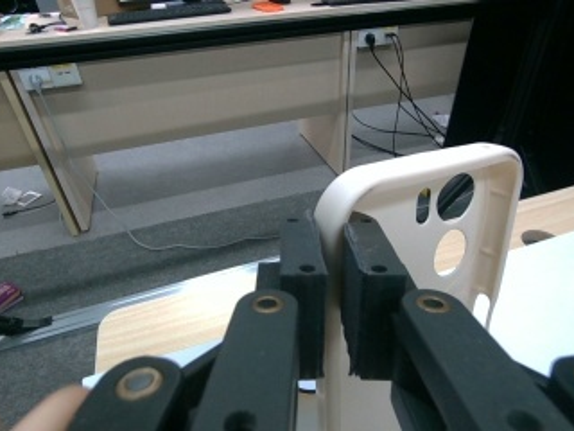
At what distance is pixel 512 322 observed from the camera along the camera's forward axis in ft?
1.23

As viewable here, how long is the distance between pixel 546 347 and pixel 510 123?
1263 mm

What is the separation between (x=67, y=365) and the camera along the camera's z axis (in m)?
1.15

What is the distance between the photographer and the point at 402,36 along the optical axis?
1572 mm

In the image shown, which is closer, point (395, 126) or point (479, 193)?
point (479, 193)

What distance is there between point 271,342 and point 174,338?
0.38 m

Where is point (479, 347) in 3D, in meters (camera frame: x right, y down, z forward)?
(0.030, 0.021, 0.060)

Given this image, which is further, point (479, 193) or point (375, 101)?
point (375, 101)

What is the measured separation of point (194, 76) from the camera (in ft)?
4.82

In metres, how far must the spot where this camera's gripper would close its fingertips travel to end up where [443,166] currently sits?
0.07

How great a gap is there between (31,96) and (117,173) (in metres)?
0.76

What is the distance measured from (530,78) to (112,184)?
1863mm

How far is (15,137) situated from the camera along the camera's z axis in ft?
4.55

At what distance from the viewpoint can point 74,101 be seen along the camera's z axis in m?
1.39

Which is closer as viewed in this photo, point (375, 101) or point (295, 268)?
point (295, 268)

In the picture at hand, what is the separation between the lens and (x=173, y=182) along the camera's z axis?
1968mm

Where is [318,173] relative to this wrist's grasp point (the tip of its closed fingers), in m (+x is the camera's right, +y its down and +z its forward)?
(0.148, -0.219, 1.850)

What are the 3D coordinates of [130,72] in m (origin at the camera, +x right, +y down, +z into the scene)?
(-0.559, -0.509, 1.394)

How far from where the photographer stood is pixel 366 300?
0.262ft

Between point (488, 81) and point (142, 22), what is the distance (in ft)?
4.06

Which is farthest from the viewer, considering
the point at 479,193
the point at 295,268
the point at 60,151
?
the point at 60,151

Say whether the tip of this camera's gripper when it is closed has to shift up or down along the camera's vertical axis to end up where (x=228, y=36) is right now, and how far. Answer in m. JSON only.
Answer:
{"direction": "up", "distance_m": 0.456}

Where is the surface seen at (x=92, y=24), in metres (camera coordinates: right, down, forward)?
(-0.678, -0.666, 1.359)

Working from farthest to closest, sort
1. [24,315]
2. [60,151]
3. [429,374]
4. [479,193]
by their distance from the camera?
[60,151] → [24,315] → [479,193] → [429,374]

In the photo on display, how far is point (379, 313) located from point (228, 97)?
1571 millimetres

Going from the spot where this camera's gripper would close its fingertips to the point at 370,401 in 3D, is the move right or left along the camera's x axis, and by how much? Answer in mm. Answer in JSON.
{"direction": "right", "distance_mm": 24}

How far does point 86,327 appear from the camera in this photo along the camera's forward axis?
4.122 ft
